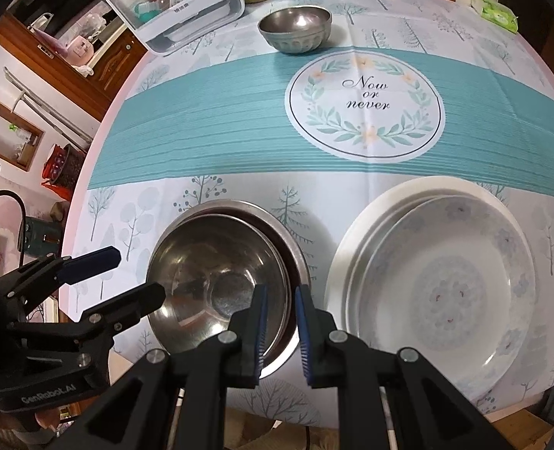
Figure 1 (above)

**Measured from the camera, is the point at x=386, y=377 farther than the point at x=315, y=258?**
no

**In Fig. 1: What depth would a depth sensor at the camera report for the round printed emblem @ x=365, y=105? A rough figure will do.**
Maybe 23 centimetres.

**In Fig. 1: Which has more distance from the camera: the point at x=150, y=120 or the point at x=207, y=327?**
Looks like the point at x=150, y=120.

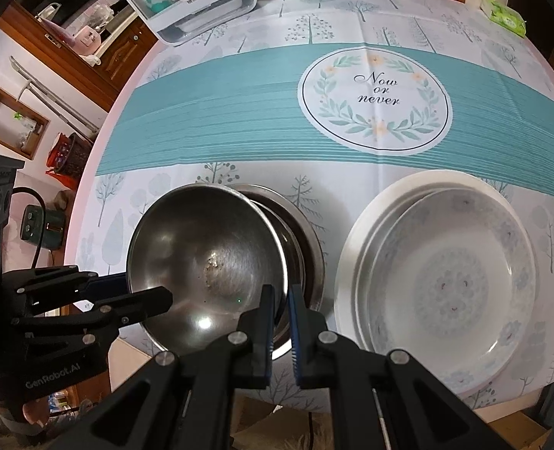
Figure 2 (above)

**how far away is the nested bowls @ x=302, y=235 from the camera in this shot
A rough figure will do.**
The camera is 17 centimetres from the nested bowls @ x=302, y=235.

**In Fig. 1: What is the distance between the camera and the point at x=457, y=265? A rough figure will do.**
16 centimetres or so.

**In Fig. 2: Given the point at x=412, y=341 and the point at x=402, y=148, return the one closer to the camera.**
The point at x=412, y=341.

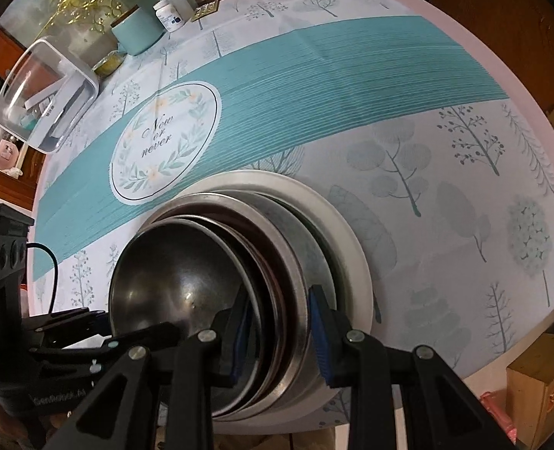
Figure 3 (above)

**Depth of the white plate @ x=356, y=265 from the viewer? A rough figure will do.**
The camera is 16 centimetres from the white plate @ x=356, y=265.

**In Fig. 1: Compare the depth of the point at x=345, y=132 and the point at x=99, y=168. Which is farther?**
I think the point at x=99, y=168.

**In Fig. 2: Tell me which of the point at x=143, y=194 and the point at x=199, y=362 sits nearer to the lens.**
The point at x=199, y=362 is nearer the lens.

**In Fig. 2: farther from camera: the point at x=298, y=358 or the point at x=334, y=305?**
The point at x=334, y=305 is more distant.

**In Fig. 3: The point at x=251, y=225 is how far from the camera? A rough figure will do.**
Looks like 13 centimetres.

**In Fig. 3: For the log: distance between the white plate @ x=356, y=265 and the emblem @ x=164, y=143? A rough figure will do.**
I get 27 centimetres.

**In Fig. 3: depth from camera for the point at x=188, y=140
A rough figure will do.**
That's 26 centimetres.

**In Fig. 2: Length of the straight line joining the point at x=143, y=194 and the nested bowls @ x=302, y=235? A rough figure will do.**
~25 centimetres

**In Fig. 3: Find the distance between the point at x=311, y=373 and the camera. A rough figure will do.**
Around 14 centimetres.

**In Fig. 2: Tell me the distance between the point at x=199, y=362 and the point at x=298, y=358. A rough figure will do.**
My estimate is 3 centimetres.

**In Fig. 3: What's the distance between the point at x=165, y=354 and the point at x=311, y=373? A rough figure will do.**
Roughly 11 centimetres.

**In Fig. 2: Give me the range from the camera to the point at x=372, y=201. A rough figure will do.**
I'd estimate 19 centimetres.

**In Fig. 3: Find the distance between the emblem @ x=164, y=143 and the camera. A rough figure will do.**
27 centimetres or so.

